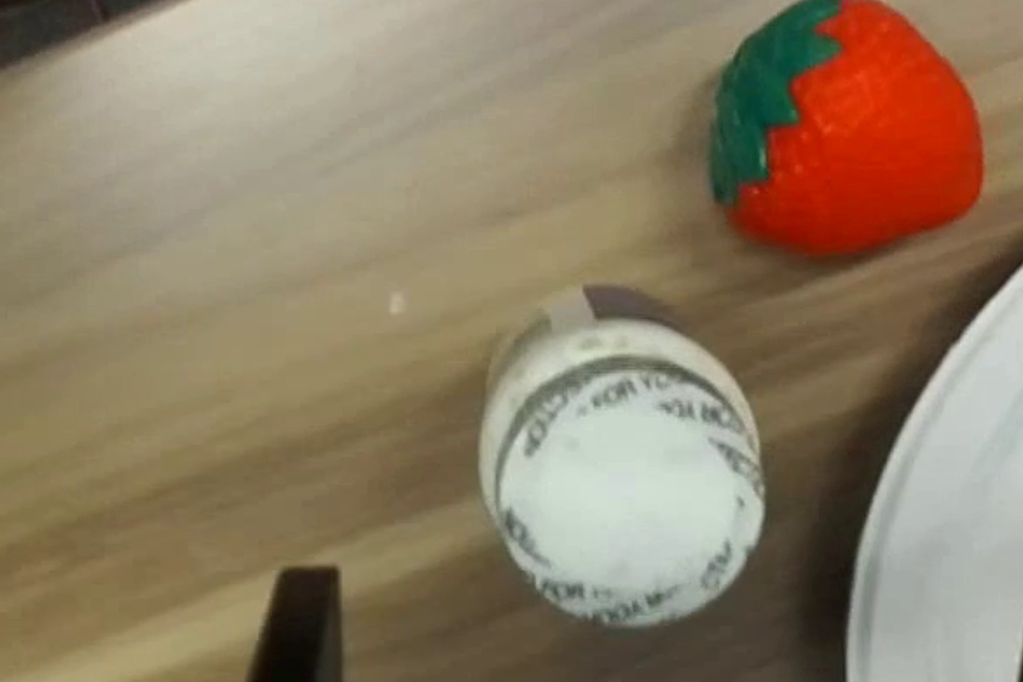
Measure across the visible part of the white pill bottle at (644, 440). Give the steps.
Physical size ≈ 4.4 cm
Edges: (512, 557), (726, 368)
Apparent size = sqrt((726 - 512)^2 + (557 - 368)^2) = 286 px
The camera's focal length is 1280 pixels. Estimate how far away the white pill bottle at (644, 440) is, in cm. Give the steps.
Distance = focal length * physical size / apparent size = 1280 * 4.4 / 286 = 19.7 cm
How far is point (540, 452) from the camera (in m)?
0.185
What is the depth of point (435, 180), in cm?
26.3
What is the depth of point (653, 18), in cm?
25.4
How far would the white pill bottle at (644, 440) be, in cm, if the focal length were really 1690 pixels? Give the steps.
Distance = focal length * physical size / apparent size = 1690 * 4.4 / 286 = 26.0 cm
